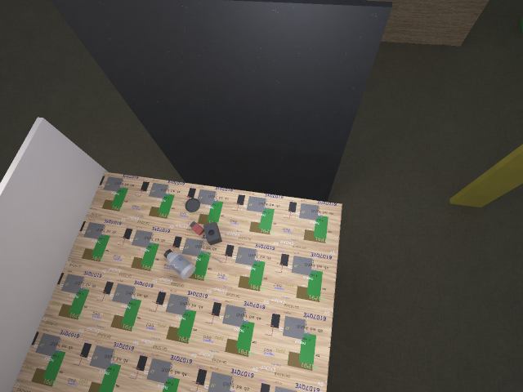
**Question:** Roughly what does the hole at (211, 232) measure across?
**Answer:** 2.1 cm.

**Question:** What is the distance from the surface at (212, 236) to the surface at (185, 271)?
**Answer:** 14.3 cm.

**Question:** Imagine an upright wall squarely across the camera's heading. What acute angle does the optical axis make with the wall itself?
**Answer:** 23 deg.

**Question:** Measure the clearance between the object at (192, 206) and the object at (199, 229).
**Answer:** 3.7 cm.

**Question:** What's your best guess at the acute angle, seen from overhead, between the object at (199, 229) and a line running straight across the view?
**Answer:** 42 deg.

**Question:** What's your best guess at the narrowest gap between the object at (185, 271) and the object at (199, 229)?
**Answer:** 8.7 cm.

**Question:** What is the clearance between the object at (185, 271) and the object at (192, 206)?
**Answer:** 15.0 cm.

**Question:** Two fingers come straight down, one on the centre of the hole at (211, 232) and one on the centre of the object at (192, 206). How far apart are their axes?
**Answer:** 14.8 cm.

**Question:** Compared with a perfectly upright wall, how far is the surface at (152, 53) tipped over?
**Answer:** 0 deg.

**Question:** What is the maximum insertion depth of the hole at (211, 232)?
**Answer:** 1.3 cm.

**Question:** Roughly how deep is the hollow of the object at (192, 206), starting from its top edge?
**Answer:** 0.7 cm.

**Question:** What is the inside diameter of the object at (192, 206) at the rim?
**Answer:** 5.3 cm.

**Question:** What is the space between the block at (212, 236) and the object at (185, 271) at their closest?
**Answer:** 8.6 cm.

